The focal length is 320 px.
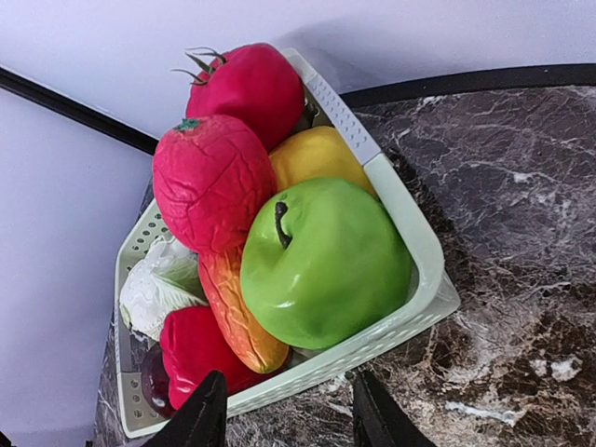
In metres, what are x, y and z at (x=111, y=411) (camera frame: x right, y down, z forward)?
(-0.326, 0.343, 0.453)

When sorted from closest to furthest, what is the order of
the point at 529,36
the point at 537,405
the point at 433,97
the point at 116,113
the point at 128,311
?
1. the point at 537,405
2. the point at 529,36
3. the point at 433,97
4. the point at 128,311
5. the point at 116,113

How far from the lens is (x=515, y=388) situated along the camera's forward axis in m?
0.121

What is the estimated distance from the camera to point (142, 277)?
26.7 centimetres

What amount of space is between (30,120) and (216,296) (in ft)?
1.954

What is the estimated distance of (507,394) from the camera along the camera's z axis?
12.3 cm

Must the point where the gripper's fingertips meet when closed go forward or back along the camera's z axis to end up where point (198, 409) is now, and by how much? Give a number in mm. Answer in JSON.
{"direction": "back", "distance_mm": 25}

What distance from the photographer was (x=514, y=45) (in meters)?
0.160

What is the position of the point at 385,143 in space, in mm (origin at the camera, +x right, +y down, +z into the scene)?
(73, -61, 230)

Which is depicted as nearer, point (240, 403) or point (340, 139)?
point (240, 403)

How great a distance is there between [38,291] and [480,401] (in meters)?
0.691

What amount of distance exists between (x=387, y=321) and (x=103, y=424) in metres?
0.649

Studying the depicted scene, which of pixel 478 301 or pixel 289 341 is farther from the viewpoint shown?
pixel 478 301

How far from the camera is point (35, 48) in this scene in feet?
1.042

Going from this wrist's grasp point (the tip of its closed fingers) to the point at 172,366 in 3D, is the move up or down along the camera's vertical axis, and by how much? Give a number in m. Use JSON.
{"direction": "down", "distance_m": 0.035}

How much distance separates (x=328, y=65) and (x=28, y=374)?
2.496 feet

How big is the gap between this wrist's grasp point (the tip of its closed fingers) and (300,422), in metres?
0.145

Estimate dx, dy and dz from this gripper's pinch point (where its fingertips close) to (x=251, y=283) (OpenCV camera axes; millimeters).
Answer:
(-16, -28, 35)

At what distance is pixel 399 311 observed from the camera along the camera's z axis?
101 mm

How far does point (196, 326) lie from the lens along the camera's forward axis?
0.615ft

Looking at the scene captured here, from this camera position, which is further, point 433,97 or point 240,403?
point 433,97

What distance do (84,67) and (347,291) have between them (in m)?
0.480

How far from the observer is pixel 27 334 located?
463 millimetres

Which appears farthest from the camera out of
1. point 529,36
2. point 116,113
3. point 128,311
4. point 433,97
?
point 116,113

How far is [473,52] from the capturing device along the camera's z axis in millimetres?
185

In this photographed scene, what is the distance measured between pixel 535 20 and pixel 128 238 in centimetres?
41.4

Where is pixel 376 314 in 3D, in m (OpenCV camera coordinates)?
(0.032, 0.033, 0.110)
